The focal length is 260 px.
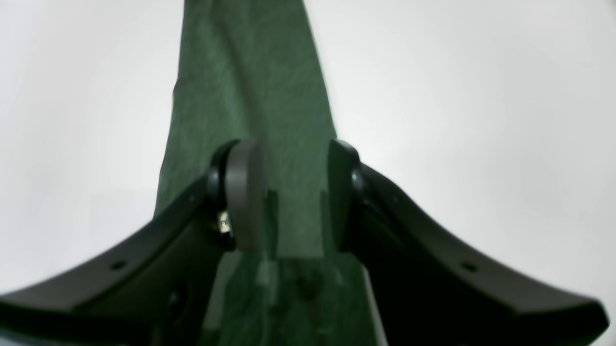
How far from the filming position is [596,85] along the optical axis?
0.651 feet

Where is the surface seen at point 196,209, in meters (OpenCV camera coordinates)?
(-0.033, 0.011, 0.078)

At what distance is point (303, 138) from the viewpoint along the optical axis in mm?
179

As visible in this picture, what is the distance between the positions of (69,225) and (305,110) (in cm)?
18.9

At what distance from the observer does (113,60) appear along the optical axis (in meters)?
0.219

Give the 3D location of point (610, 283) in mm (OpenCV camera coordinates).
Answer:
(196, 72, 166)

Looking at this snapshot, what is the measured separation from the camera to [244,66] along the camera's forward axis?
19.3 centimetres

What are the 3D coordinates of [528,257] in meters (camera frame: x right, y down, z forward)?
(0.145, 0.056, 0.172)

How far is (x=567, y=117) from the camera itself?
0.634 ft

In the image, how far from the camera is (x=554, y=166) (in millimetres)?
185

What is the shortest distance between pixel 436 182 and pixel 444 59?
10.1cm

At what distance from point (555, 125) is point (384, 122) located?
0.126m

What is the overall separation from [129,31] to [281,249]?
8.96 inches

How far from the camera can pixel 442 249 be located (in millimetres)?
60

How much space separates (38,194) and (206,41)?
0.558ft

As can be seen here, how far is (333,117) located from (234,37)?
0.097 m

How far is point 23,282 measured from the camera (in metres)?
0.179

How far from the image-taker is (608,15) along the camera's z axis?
0.701 ft
